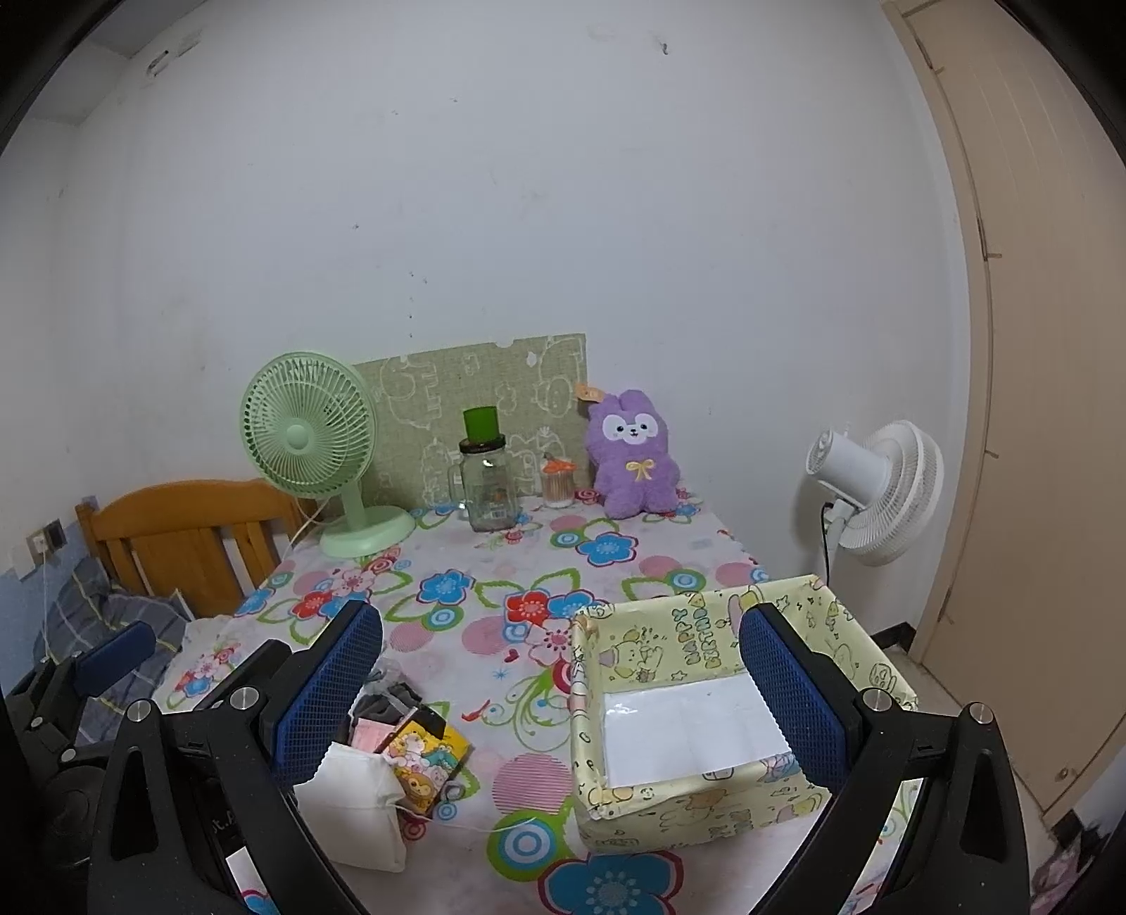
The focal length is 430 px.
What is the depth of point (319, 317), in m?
0.668
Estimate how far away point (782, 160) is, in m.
0.609
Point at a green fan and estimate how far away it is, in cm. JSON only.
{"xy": [307, 417], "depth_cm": 50.5}
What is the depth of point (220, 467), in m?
0.731
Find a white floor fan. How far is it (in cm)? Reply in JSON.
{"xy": [885, 481], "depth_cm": 62.7}
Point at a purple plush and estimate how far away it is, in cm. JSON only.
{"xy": [627, 436], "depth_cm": 67.8}
